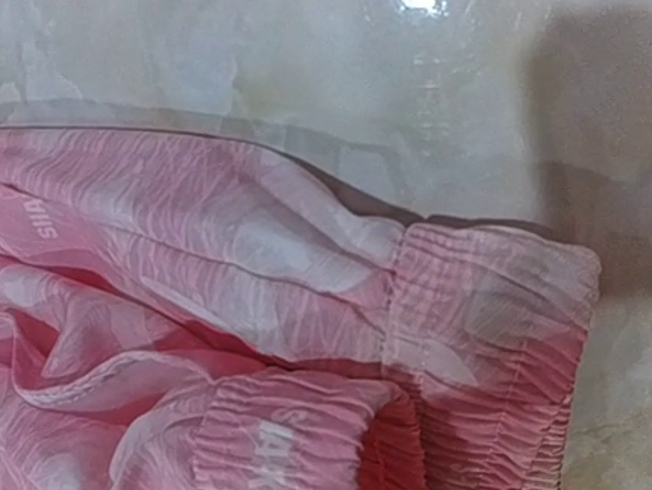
> Is the point at column 18, row 358 farther from the camera than the point at column 226, row 70, or is it the other way around?
The point at column 18, row 358
> If you stretched a string from the point at column 109, row 143 straight to the point at column 287, row 32, how long would it be?
About 0.056 m
> Where along the depth axis is the point at column 279, row 5, counting from the camera?
About 0.110 m
> What distance separates the point at column 229, row 366 from the camera?
About 0.129 m
> Estimate the camera's range to the point at column 287, row 32.
About 0.112 m
> Depth of the point at column 109, row 143 from the viewer?
About 0.129 m
> How far do you reckon the point at column 226, row 70 is from the point at column 229, row 366?
About 0.074 m
> Range to the point at column 381, row 87?
About 0.110 m
